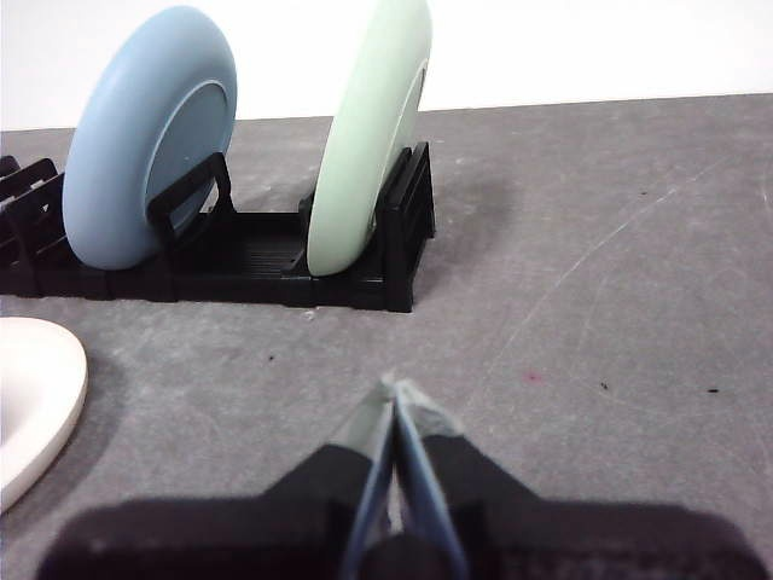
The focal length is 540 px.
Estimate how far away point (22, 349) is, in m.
0.343
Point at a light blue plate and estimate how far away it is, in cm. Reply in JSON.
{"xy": [160, 114], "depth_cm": 33.6}
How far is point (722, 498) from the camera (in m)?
0.234
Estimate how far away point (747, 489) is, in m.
0.235
